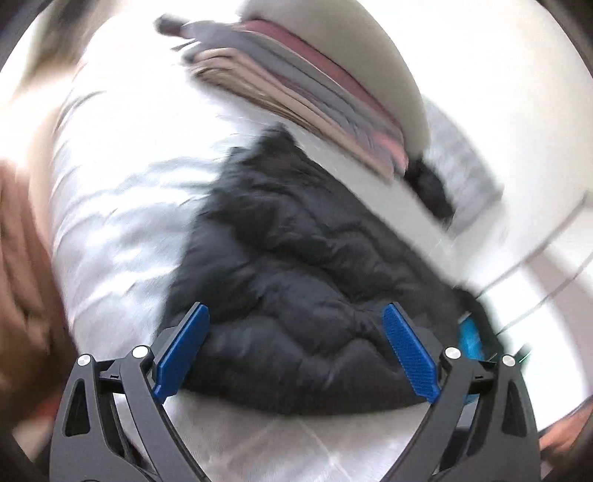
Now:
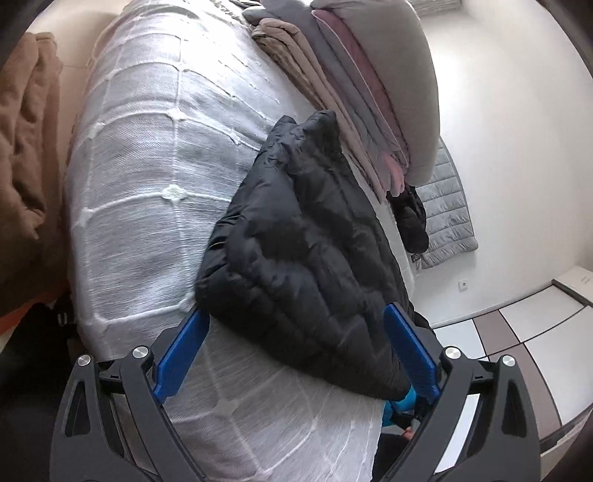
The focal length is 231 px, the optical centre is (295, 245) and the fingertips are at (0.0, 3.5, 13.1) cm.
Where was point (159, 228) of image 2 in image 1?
[115, 323]
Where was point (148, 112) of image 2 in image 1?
[83, 219]
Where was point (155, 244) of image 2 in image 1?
[115, 334]
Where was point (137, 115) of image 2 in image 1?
[77, 225]
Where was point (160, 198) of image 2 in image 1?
[109, 297]
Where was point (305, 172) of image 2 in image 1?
[246, 211]
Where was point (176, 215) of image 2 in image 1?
[128, 305]
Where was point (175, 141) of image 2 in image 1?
[111, 236]
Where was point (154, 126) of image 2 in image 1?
[91, 230]
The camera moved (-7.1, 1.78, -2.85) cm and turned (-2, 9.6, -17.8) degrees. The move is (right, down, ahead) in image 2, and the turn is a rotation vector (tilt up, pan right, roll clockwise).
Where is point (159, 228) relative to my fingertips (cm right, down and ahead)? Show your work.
Match in image 1: (115, 323)
Lens distortion: too large to triangulate
Estimated depth ≈ 12.3 cm
Right of the camera ≈ -8.4 cm
Down from the camera ≈ -1.0 cm
Offset = (right, down, depth) − fingertips = (-8.4, -1.0, 12.3) − (0.0, 3.5, 13.1) = (-8.4, -4.5, -0.8) cm
Between the fingers? no
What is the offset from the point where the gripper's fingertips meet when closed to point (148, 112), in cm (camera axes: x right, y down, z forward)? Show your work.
Match in image 1: (83, 219)
Lens distortion: too large to triangulate
Estimated depth ≈ 12.8 cm
Right of the camera ≈ -11.4 cm
Down from the camera ≈ -10.2 cm
Offset = (right, down, depth) − fingertips = (-11.4, -10.2, 12.8) − (0.0, 3.5, 13.1) = (-11.4, -13.7, -0.3) cm
Between the fingers? no
